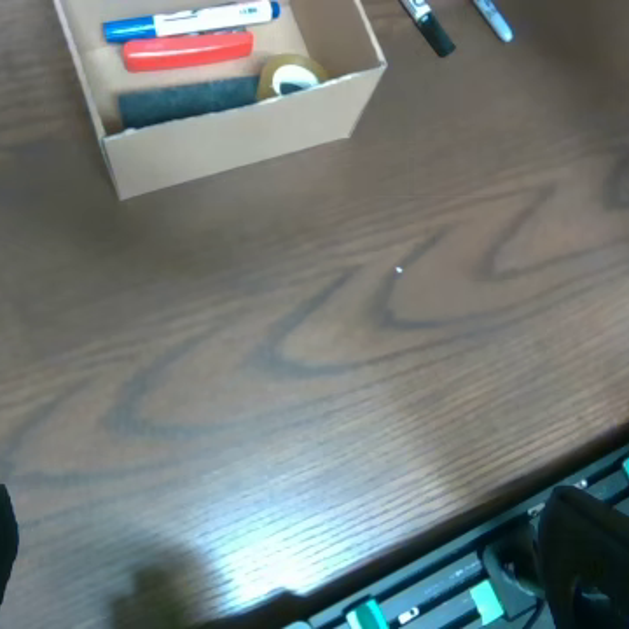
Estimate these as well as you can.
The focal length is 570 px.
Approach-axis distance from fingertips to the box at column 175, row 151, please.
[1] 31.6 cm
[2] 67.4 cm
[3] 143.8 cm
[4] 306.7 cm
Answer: [1] 31.6 cm
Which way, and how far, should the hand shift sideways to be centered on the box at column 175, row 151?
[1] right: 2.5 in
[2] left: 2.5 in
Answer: [2] left: 2.5 in
